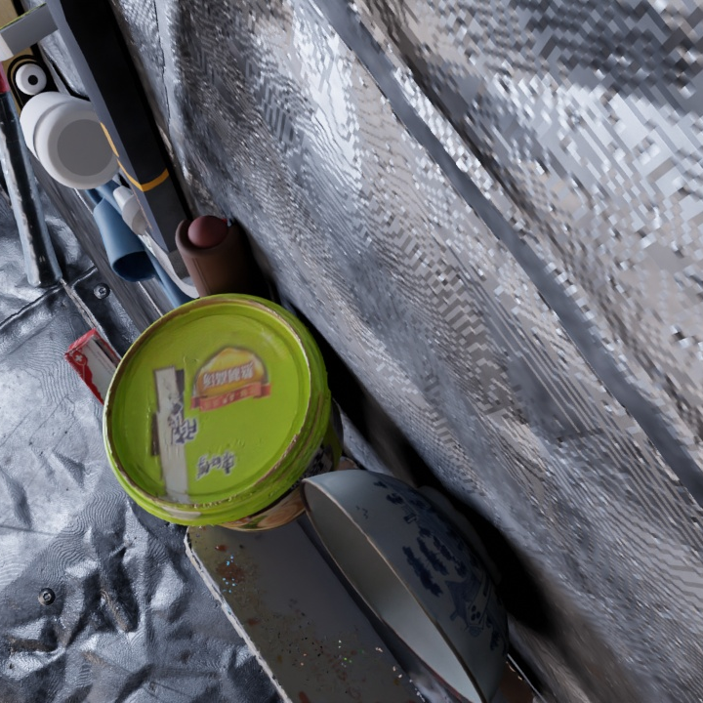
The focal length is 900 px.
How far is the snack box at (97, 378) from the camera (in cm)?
92.5
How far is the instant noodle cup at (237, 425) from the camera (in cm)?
56.8
